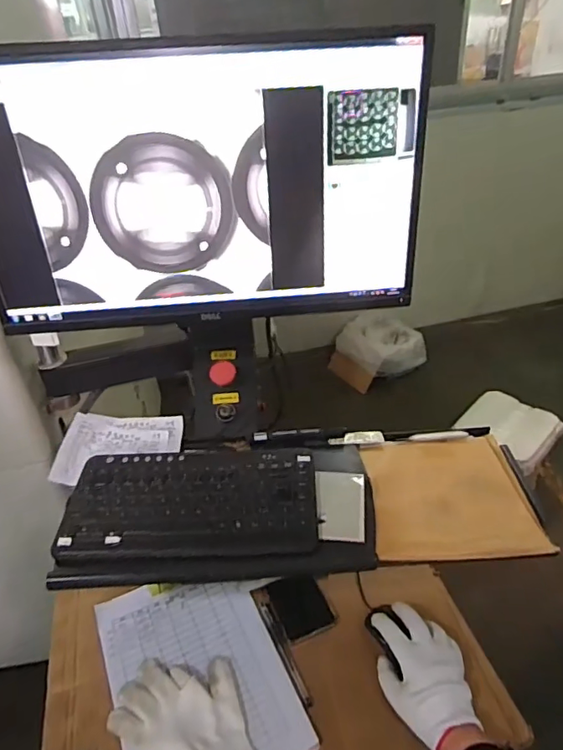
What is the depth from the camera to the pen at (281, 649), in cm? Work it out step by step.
Opposite edges: (262, 603), (311, 707)
Physical size across the view ≈ 15.4 cm
Apparent size = √((311 − 262)² + (707 − 603)²) = 115 px
Focal length ≈ 520 px
Distance from the camera = focal length × physical size ÷ apparent size = 520 × 15.4 ÷ 115 = 69.6 cm
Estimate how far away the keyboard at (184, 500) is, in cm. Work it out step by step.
Opposite edges: (63, 513), (316, 502)
Physical size across the view ≈ 32.7 cm
Apparent size = √((316 − 63)² + (513 − 502)²) = 253 px
Distance from the camera = focal length × physical size ÷ apparent size = 520 × 32.7 ÷ 253 = 67.2 cm
